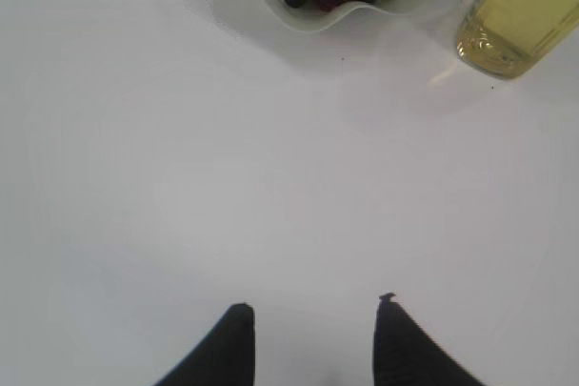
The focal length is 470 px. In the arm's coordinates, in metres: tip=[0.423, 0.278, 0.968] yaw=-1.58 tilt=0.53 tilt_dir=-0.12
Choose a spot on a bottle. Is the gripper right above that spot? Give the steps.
Bottle: pixel (505, 35)
Where the gripper would land: (290, 306)
Error right in the picture ~ 0.146 m
Error up in the picture ~ 0.186 m
Picture right, in the arm's axes = (cos(yaw), sin(yaw)) = (cos(-1.58), sin(-1.58)) = (-0.009, -1.000)
Picture up, in the arm's axes = (-sin(yaw), cos(yaw)) = (1.000, -0.009)
Move = error right * picture right + error up * picture up = 0.146 * (-0.009, -1.000) + 0.186 * (1.000, -0.009) = (0.185, -0.148) m
New position = tip + move = (0.423, 0.278) + (0.185, -0.148) = (0.608, 0.130) m
Length of the move = sqrt(0.185**2 + (-0.148)**2) = 0.237 m
Lined up (within 0.02 m)? 0.237 >= 0.02, so no
